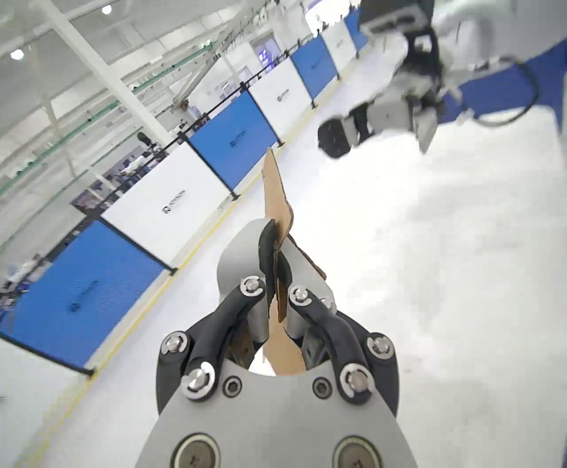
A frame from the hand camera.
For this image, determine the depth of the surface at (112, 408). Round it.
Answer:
1.7 m.
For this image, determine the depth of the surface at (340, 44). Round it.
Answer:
4.6 m.
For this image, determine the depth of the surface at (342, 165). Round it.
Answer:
0.7 m.
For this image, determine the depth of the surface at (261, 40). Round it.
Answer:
5.3 m.
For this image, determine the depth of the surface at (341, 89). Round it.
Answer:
4.1 m.
